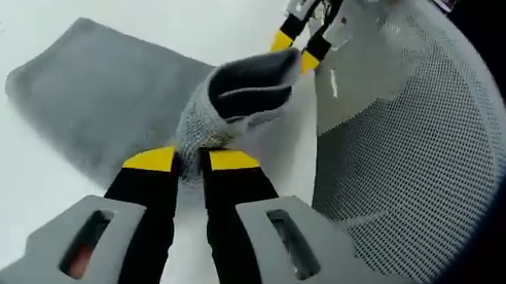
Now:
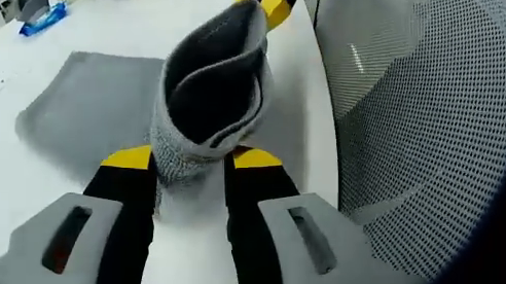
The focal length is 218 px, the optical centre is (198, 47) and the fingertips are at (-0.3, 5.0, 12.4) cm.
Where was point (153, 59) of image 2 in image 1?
[163, 47]
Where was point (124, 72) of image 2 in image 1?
[133, 54]
